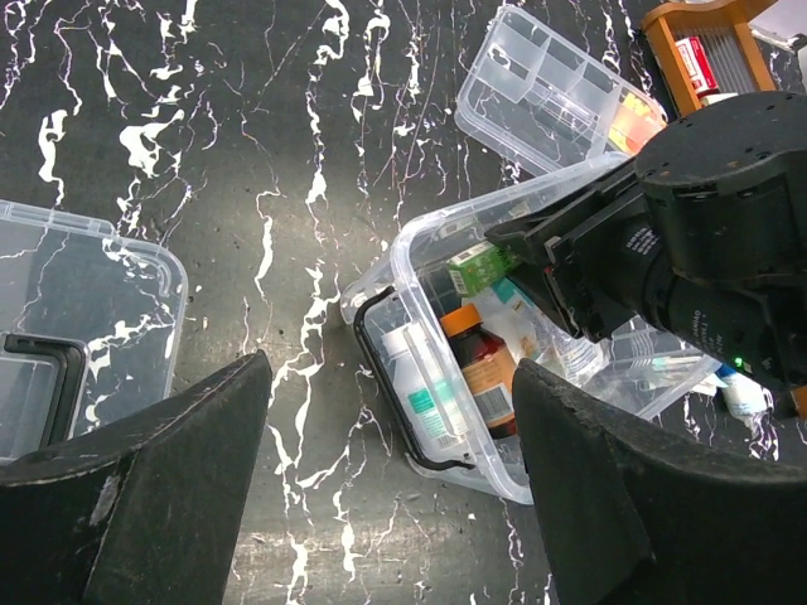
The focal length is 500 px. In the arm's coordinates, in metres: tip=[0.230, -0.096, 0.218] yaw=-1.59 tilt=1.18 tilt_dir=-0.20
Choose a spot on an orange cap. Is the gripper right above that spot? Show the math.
Orange cap: pixel (463, 318)
Going straight down, the gripper lands at: (272, 408)
Gap right in the image ≈ 0.126 m
Gap up in the image ≈ 0.066 m
Image right, in the arm's axes = (cos(yaw), sin(yaw)) = (cos(-1.59), sin(-1.59)) = (-0.019, -1.000)
Image up, in the arm's axes = (-sin(yaw), cos(yaw)) = (1.000, -0.019)
Move = gap right × image right + gap up × image up = 0.126 × (-0.019, -1.000) + 0.066 × (1.000, -0.019) = (0.064, -0.127) m
Target = tip + move = (0.230, -0.096) + (0.064, -0.127) = (0.294, -0.223) m
Length of the move = √(0.064² + (-0.127)²) = 0.142 m
Lined up (within 0.02 m)? 0.142 ≥ 0.02, so no
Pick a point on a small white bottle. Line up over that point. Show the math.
Small white bottle: pixel (441, 435)
Going straight down, the gripper lands at: (272, 408)
Gap right in the image ≈ 0.101 m
Gap up in the image ≈ -0.017 m
Image right, in the arm's axes = (cos(yaw), sin(yaw)) = (cos(-1.59), sin(-1.59)) = (-0.019, -1.000)
Image up, in the arm's axes = (-sin(yaw), cos(yaw)) = (1.000, -0.019)
Move = gap right × image right + gap up × image up = 0.101 × (-0.019, -1.000) + (-0.017) × (1.000, -0.019) = (-0.019, -0.101) m
Target = tip + move = (0.230, -0.096) + (-0.019, -0.101) = (0.211, -0.197) m
Length of the move = √((-0.019)² + (-0.101)²) = 0.103 m
Lined up before moving (within 0.02 m)? 0.103 ≥ 0.02, so no
